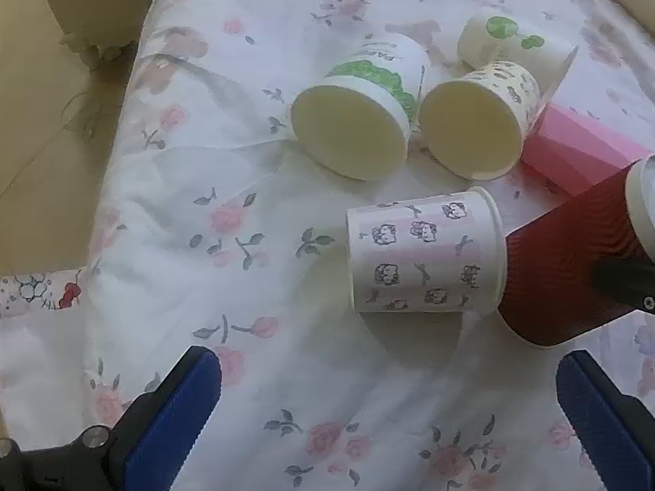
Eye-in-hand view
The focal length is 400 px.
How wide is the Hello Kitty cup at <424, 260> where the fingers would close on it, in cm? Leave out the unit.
7.4
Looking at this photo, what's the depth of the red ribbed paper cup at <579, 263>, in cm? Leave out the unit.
17.6
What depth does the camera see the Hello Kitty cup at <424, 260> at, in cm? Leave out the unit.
18.2
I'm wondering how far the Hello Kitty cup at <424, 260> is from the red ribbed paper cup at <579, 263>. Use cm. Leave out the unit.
7.6
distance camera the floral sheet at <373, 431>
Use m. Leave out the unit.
0.193
